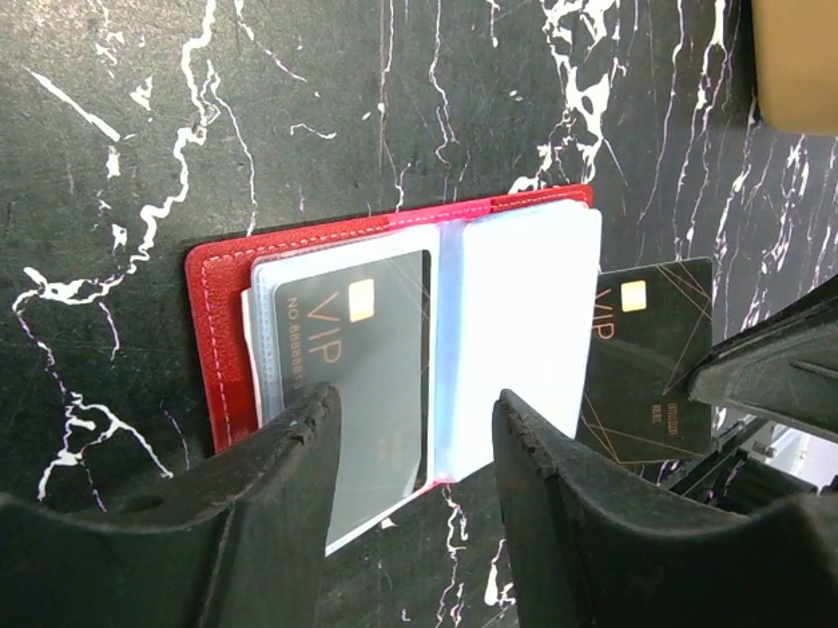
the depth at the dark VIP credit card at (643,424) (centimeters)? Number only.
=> 22.5
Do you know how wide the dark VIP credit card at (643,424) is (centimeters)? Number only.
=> 4.0
